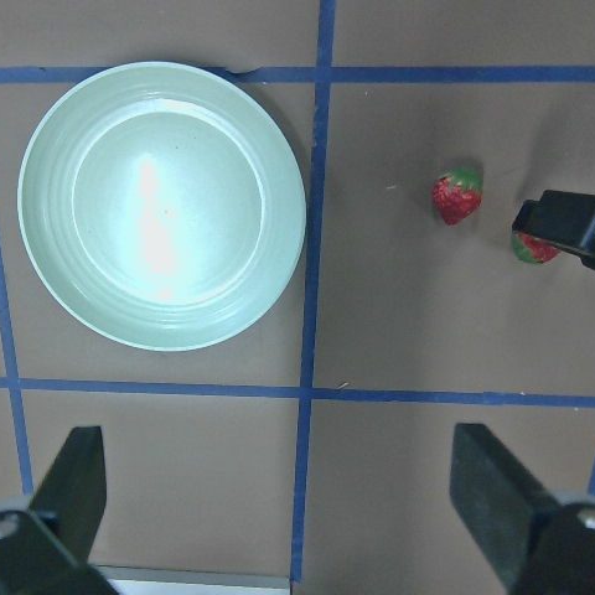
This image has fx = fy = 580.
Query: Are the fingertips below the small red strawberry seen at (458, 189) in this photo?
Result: Yes.
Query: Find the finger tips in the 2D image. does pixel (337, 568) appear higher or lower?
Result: Lower.
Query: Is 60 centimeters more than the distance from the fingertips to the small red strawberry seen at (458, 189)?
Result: Yes.
